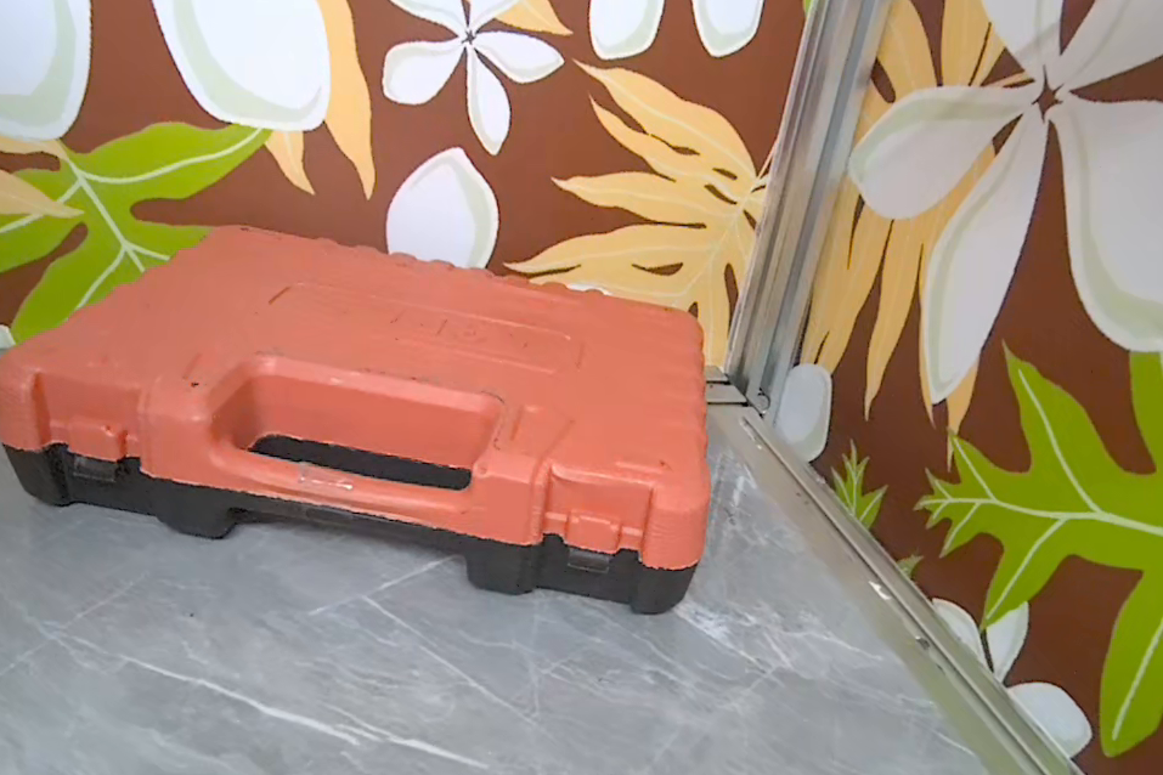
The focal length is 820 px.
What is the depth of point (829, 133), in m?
0.49
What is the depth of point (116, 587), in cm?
28.8
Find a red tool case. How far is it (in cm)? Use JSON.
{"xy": [292, 378], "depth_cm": 31.9}
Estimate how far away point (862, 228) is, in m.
0.49
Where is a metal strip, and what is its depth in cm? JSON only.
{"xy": [835, 105], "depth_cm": 48.6}
